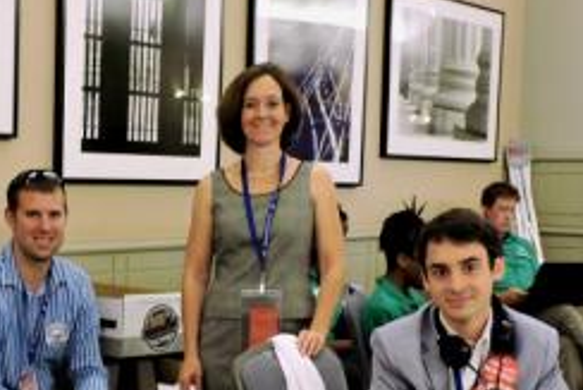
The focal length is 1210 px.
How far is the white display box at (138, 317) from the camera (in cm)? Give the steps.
Edges: (99, 317), (180, 317)
Real size ≈ 28.8 cm
Apparent size = 180 - 99 = 81 px
Distance = focal length * real size / apparent size = 1210 * 28.8 / 81 = 430.2 cm
